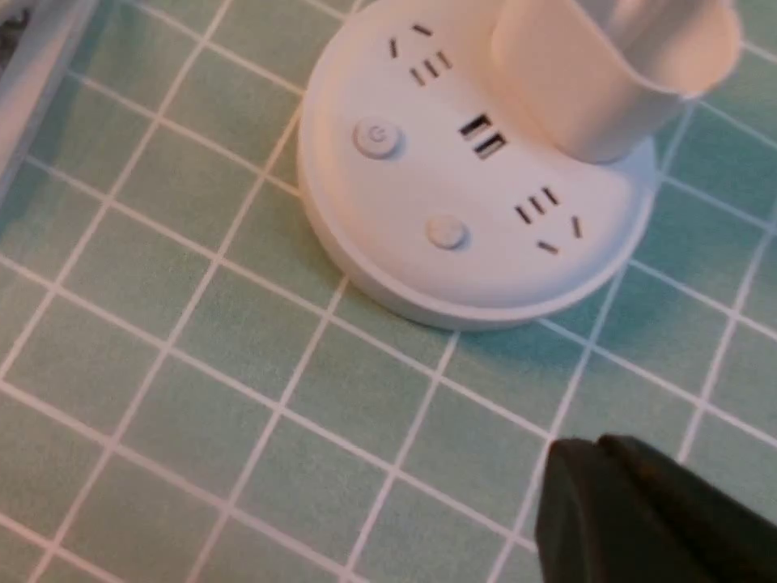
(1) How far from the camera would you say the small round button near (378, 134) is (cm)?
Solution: 26.3
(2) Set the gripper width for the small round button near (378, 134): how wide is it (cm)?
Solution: 1.6
